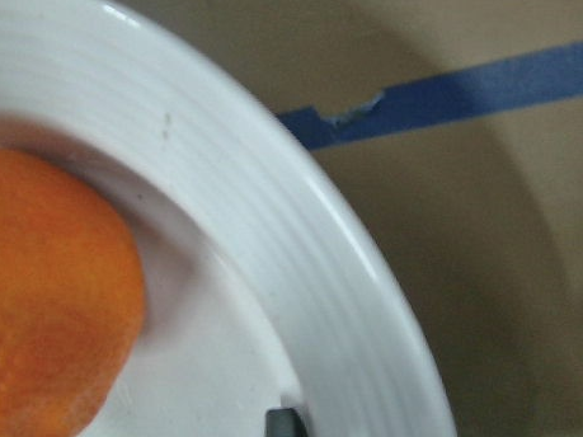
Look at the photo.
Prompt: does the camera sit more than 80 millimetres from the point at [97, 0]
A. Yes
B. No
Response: A

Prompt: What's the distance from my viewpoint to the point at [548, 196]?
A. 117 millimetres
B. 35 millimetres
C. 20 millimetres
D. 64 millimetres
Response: A

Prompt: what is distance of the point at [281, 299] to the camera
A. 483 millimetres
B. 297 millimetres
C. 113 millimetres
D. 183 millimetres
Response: C

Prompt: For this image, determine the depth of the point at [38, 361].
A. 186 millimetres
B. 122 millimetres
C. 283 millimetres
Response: B

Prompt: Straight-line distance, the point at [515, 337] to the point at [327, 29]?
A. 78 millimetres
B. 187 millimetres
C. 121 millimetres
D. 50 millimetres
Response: A

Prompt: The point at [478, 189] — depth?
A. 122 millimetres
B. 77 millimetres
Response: A

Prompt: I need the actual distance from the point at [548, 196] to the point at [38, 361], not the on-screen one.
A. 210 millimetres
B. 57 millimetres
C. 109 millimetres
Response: C

